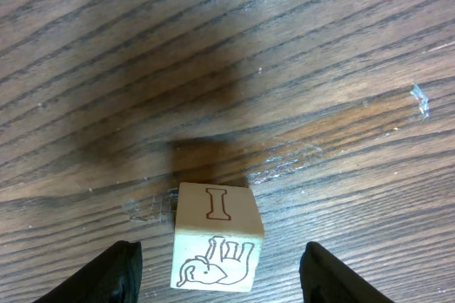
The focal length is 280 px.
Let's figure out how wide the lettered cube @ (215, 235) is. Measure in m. Approximately 0.030 meters.
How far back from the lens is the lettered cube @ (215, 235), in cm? The depth is 9.3 centimeters.
